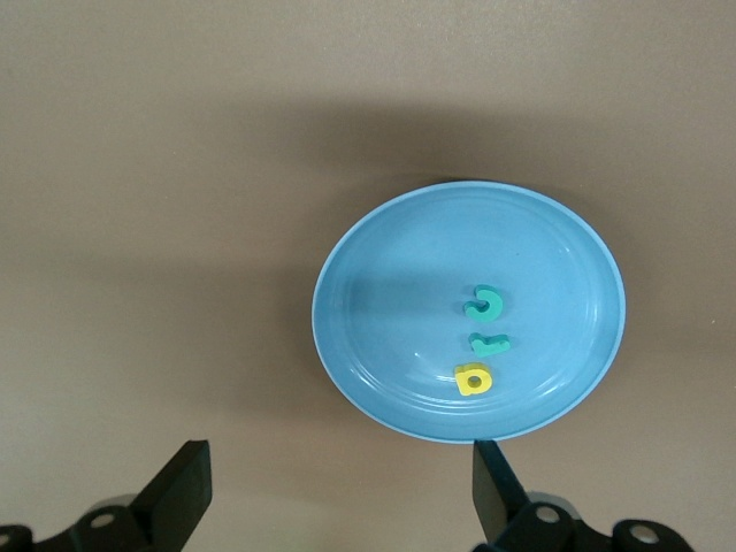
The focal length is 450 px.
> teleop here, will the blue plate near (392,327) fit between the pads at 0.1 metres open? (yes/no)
no
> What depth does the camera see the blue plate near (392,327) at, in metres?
approx. 0.314 metres
